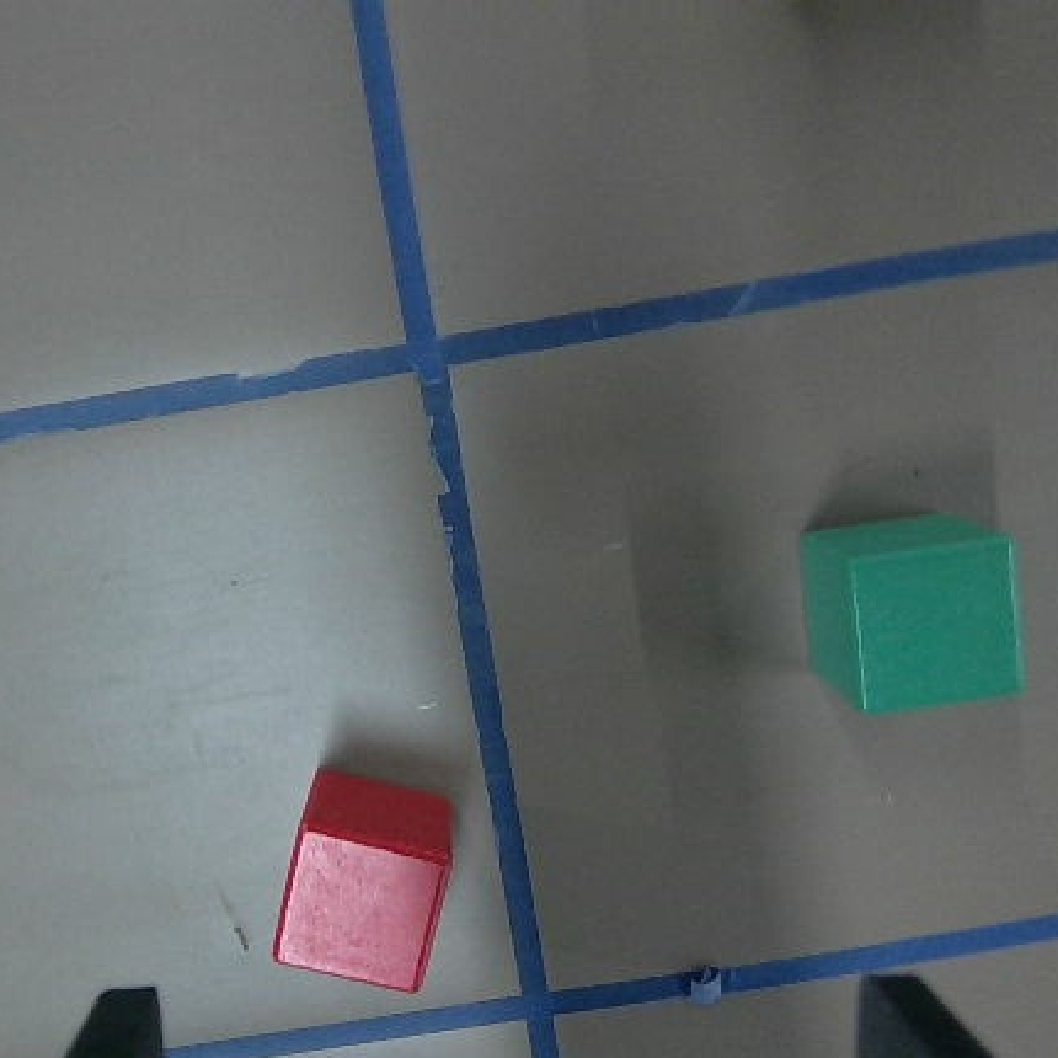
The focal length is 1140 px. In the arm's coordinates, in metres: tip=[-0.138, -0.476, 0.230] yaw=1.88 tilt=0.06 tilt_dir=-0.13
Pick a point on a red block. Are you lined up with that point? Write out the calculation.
Red block: at (370, 859)
Going straight down, the gripper lands at: (469, 649)
Gap right in the image ≈ -0.032 m
Gap up in the image ≈ -0.057 m
Image right, in the arm's axes = (cos(yaw), sin(yaw)) = (cos(1.88), sin(1.88)) = (-0.304, 0.953)
Image up, in the arm's axes = (-sin(yaw), cos(yaw)) = (-0.953, -0.304)
Move = gap right * image right + gap up * image up = -0.032 * (-0.304, 0.953) + (-0.057) * (-0.953, -0.304) = (0.064, -0.013) m
Goal = tip + move = (-0.138, -0.476) + (0.064, -0.013) = (-0.074, -0.489) m
Distance to move = sqrt(0.064^2 + (-0.013)^2) = 0.065 m
Lined up (within 0.02 m)? 0.065 >= 0.02, so no
